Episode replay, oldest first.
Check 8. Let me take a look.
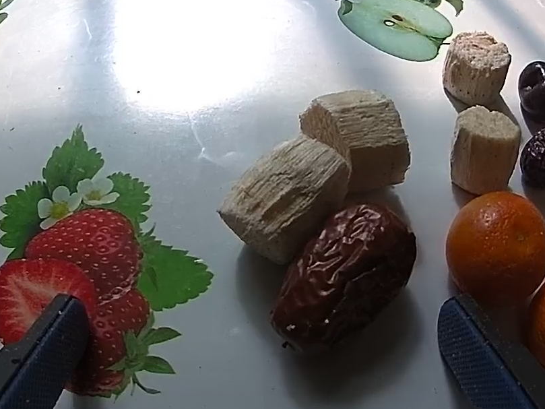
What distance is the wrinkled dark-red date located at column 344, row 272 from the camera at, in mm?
94 mm
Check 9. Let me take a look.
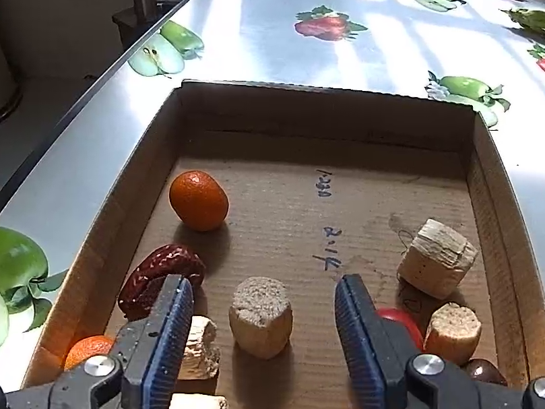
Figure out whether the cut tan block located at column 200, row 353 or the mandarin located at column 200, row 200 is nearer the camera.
the cut tan block
